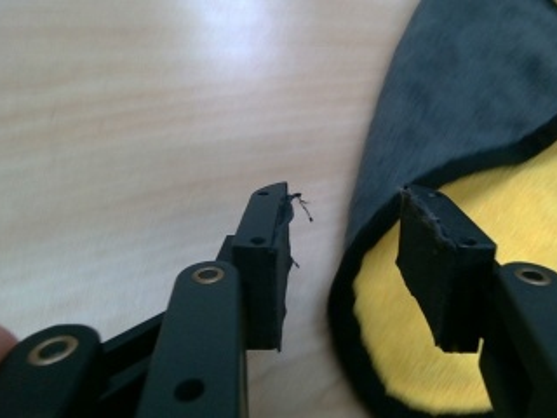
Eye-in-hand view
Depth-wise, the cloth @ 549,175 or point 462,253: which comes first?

point 462,253

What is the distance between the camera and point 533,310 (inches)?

2.3in

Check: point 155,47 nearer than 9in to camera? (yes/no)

yes

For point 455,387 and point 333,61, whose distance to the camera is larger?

point 333,61

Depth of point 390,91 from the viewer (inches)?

6.8in

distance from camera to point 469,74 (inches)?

7.3in

